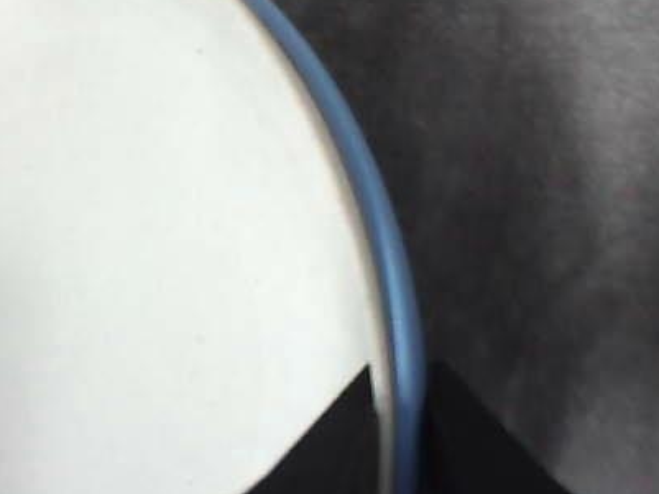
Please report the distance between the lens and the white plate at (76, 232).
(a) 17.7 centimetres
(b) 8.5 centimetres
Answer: a
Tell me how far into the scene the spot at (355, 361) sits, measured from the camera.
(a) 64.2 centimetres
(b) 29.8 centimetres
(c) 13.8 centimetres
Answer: c
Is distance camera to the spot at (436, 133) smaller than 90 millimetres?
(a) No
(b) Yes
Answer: a
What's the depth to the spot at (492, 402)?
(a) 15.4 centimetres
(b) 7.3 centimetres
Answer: a
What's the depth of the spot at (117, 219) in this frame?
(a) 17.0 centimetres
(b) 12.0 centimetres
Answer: a
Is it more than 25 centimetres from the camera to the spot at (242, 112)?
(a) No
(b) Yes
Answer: a
